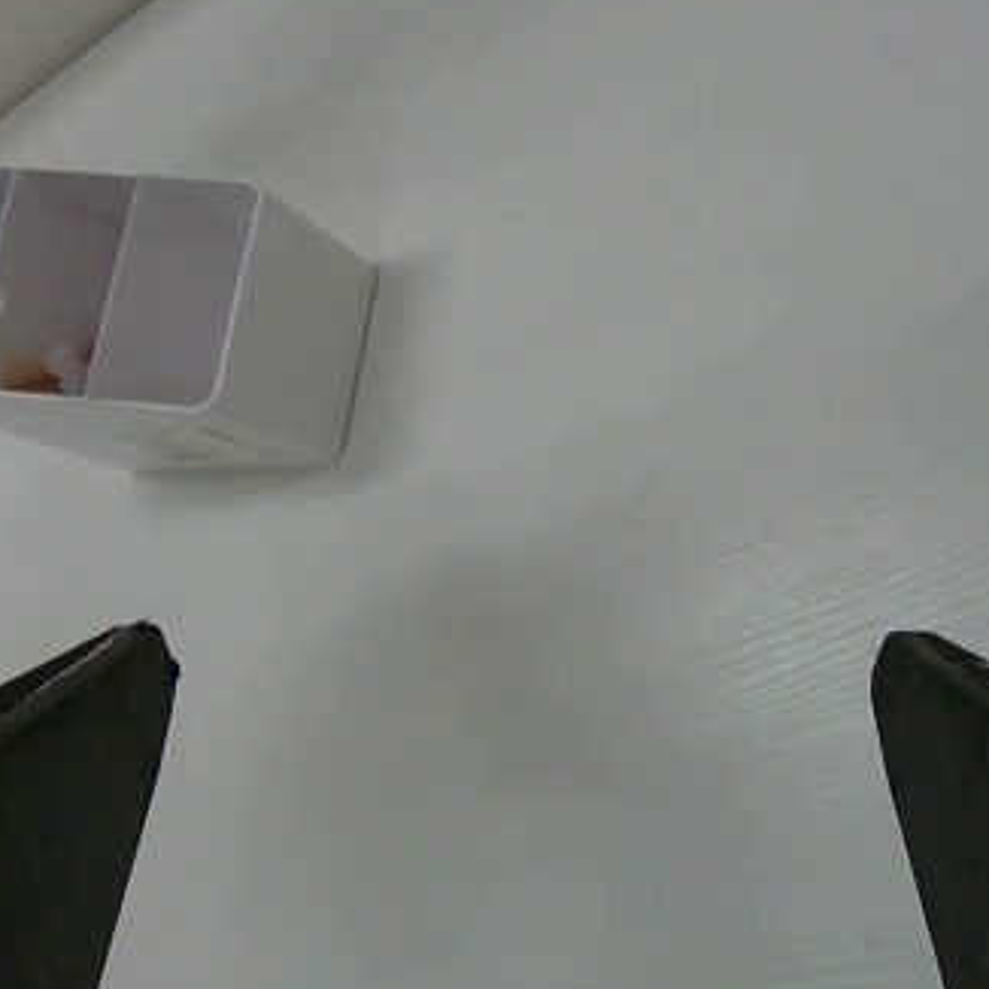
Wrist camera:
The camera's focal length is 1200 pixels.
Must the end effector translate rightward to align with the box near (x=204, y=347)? no
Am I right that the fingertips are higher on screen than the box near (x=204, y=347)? no
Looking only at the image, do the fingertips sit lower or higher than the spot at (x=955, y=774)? higher
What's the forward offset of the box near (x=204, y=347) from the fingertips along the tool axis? 0.274 metres
